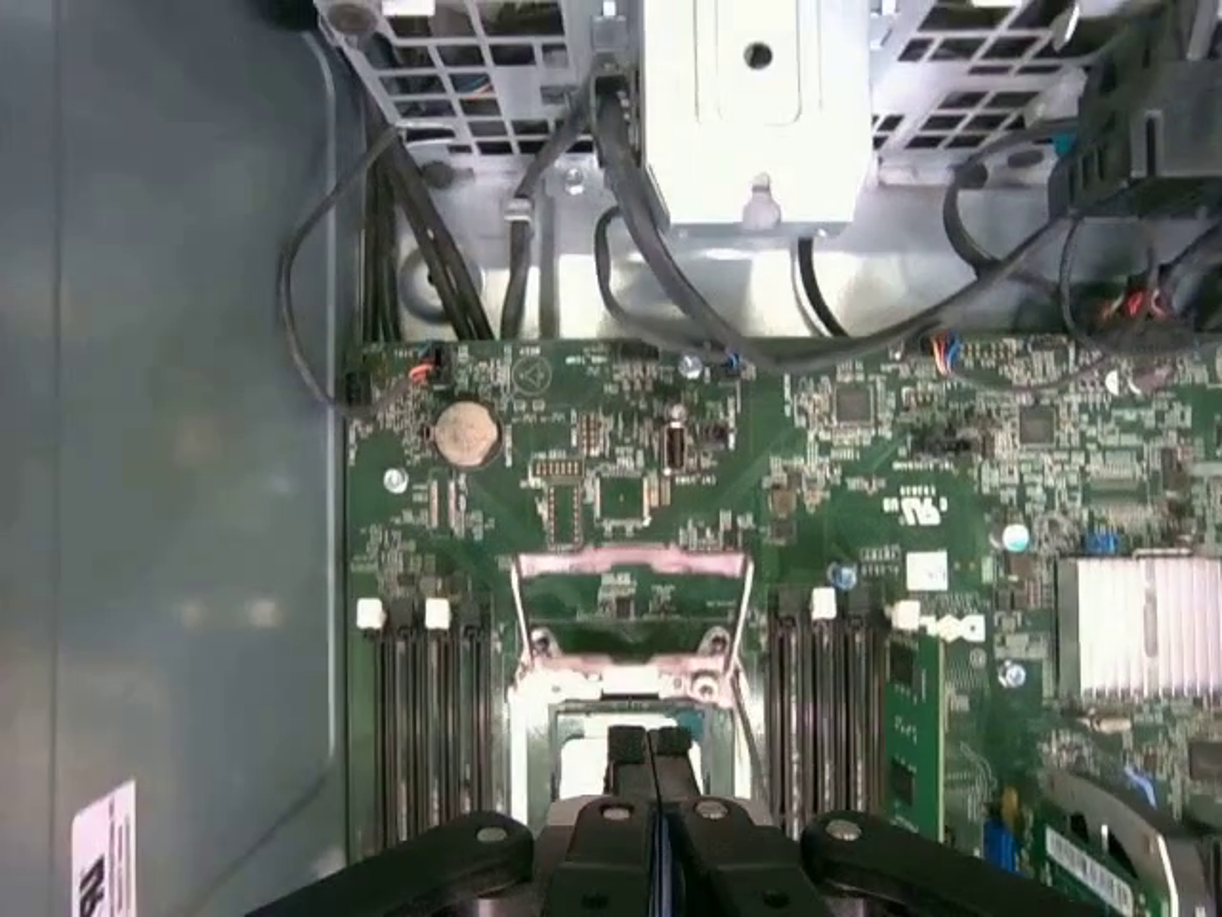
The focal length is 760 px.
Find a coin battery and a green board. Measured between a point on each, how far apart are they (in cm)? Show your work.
Coin battery: at (466, 432), depth ≈ 23.6 cm
Green board: at (860, 480), depth ≈ 24.0 cm
Gap in the image plane ≈ 12.5 cm
Depth gap = 24.0 - 23.6 = 0.4 cm
Total distance = sqrt(gap in the image plane^2 + depth gap^2) = sqrt(12.5^2 + 0.4^2) = 12.5 cm
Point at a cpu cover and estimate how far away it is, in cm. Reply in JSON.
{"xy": [577, 564], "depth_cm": 23.9}
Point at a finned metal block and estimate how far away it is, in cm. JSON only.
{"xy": [1142, 623], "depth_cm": 22.7}
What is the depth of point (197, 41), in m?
0.161
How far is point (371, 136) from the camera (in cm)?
23.9
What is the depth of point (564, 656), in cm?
23.7
